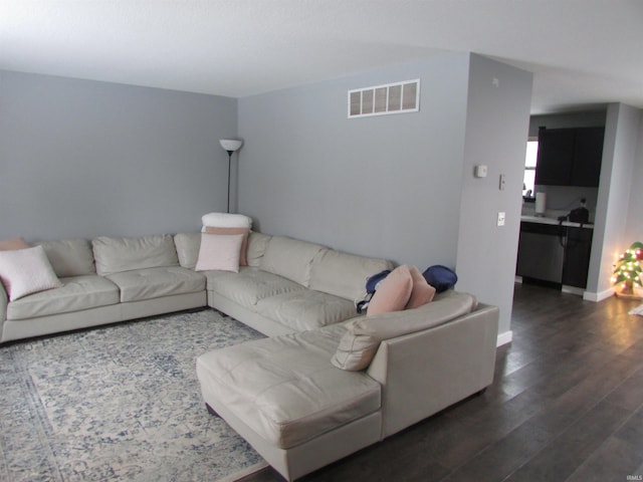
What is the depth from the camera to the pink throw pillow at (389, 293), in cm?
282.8
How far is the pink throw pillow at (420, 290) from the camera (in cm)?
285.5
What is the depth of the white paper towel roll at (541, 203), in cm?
648.0
